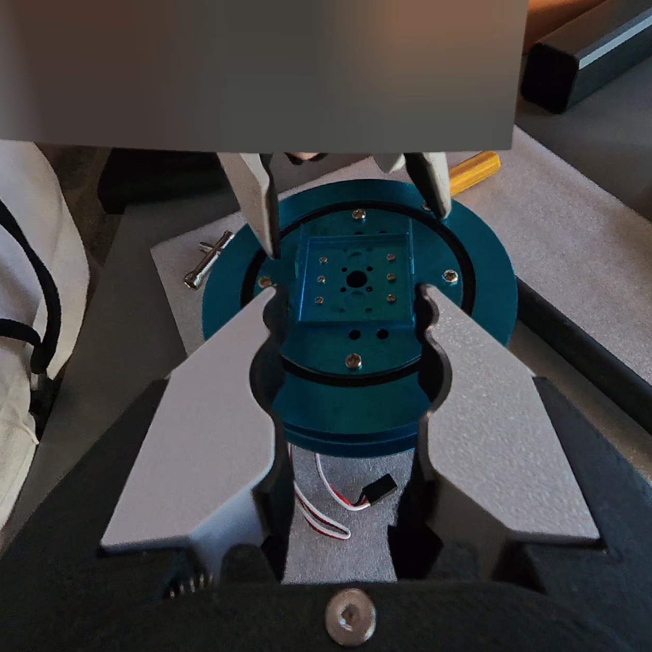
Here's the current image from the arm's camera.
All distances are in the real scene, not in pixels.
What is the distance between the point at column 427, row 445 and the point at column 17, row 639, measured point to point? A rough figure will do.
Straight line: 6 cm.
What is the range offset of the point at column 624, row 396 behind the point at column 17, row 639? A rough figure will do.
12 cm.
Is the distance from the camera to the point at column 348, row 547 greater than the distance to the point at column 19, row 193? True or false?
False
Of the point at column 427, row 445 and the point at column 413, row 330, is the latter farther from the camera? True or false?
True
From where this photo was taken, how far away is the point at column 251, row 243? A rough figure will do.
Approximately 18 cm.
Any idea how far the point at column 19, row 193 is from the point at column 348, row 547? A rough figure will do.
They're about 25 cm apart.
